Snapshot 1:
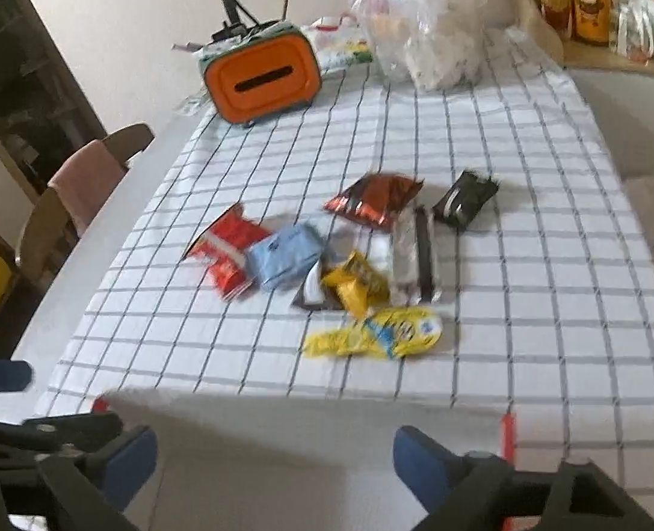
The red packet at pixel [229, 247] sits forty-eight centimetres from the camera.
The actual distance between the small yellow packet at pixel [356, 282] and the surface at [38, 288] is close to sixty-four centimetres.
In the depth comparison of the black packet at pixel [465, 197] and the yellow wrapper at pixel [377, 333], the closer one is the yellow wrapper.
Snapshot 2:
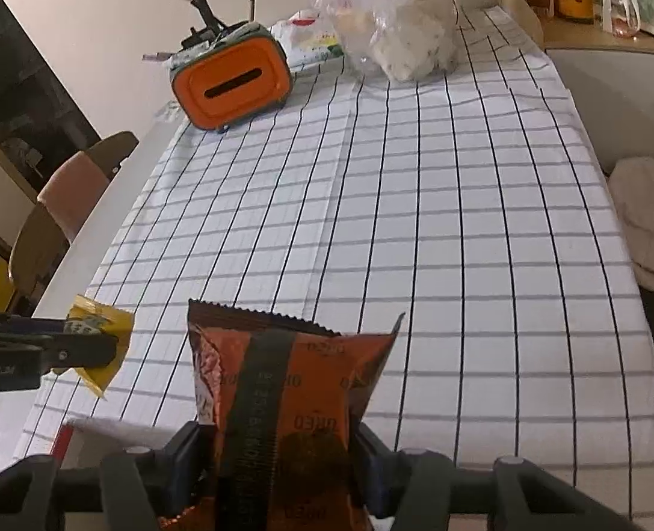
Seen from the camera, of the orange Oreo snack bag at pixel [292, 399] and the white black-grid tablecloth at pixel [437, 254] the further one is the white black-grid tablecloth.
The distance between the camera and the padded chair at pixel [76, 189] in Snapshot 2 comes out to eighty-four centimetres.
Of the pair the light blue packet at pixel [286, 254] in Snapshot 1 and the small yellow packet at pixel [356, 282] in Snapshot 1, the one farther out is the light blue packet.
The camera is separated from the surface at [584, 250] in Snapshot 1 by forty-one centimetres.
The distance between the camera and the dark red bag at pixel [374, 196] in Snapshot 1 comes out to forty-seven centimetres.
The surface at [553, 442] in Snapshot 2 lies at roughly twenty-eight centimetres from the camera.
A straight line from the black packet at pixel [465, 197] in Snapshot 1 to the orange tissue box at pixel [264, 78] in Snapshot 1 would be forty-one centimetres long.
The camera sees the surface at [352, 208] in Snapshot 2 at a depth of fifty-one centimetres.
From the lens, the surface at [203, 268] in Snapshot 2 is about fifty-three centimetres away.
